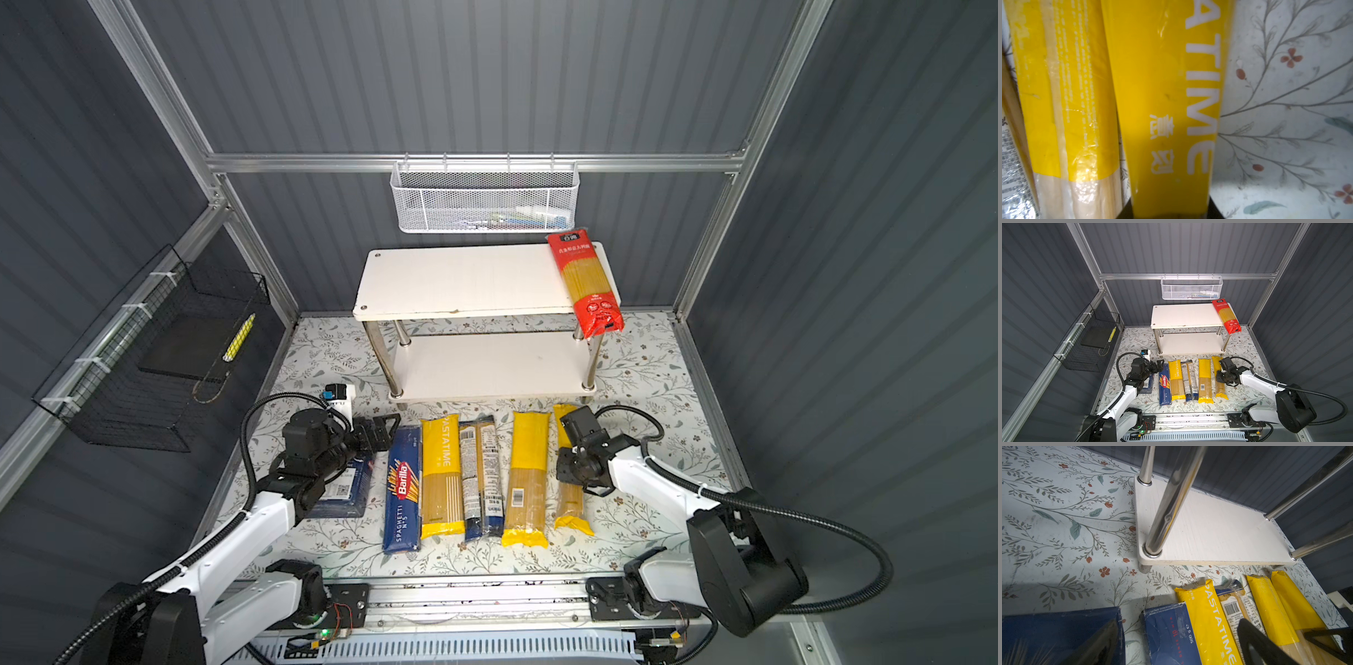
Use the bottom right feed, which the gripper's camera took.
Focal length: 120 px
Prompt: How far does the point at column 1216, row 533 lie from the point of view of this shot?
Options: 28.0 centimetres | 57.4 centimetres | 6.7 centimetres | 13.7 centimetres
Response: 28.0 centimetres

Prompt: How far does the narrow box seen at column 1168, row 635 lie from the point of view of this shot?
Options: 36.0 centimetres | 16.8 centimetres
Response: 16.8 centimetres

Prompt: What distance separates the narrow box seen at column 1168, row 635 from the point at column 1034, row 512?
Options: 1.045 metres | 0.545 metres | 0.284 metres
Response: 0.284 metres

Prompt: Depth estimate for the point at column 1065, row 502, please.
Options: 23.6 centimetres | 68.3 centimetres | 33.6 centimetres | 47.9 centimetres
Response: 23.6 centimetres

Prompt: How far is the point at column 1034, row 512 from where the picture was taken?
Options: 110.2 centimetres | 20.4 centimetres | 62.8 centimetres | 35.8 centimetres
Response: 20.4 centimetres

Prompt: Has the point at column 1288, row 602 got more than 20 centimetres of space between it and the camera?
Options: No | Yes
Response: Yes

